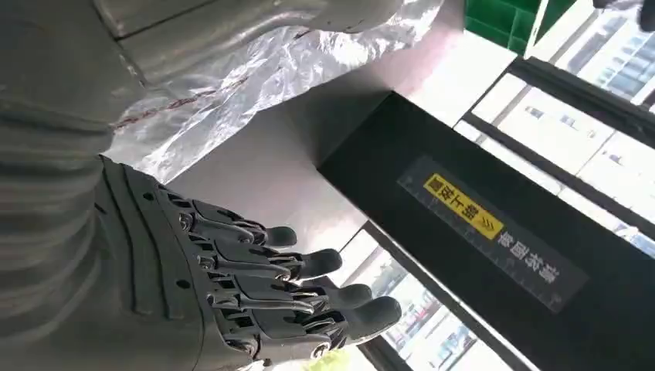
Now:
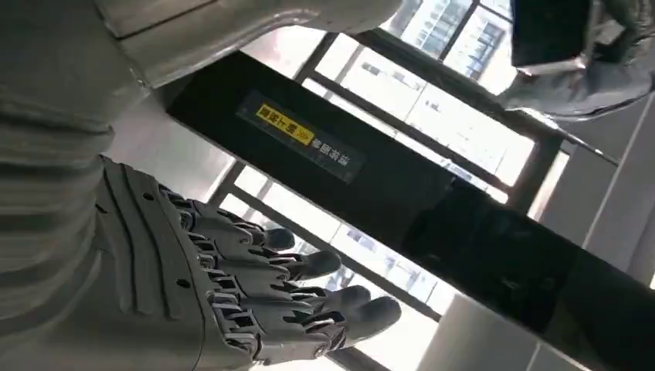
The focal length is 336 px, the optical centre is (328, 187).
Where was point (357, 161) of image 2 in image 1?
[572, 280]
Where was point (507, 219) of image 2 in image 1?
out of view
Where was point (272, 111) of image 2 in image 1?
[445, 185]
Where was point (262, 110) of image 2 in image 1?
[431, 182]
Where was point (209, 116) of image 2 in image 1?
[364, 181]
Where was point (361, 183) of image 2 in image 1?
[578, 317]
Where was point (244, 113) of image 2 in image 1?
[408, 183]
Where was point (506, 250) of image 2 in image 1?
out of view
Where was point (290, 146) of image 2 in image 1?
[464, 237]
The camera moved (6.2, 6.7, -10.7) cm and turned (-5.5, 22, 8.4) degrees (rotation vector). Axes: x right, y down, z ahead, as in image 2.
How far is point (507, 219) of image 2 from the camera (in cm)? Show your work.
Match in image 1: out of view, so can't triangulate
Depth ~ 48.3 cm
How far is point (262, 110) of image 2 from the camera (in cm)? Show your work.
Match in image 1: (431, 182)
Lens distortion: small
With the camera's turn undone = (431, 182) rotated by (5.5, -22, -8.4) degrees = (295, 145)
Disparity in y = 145 - 110 = 35 px
Pixels from centre = 145 - 187 = -42 px
Depth = (focal length * move down - pixels from centre * move ahead) / disparity = (336 * 6.7 - (-42) * (-10.7)) / 35 = (2251.2 - 449.4) / 35 = 1801.8 / 35 = 51.5 cm
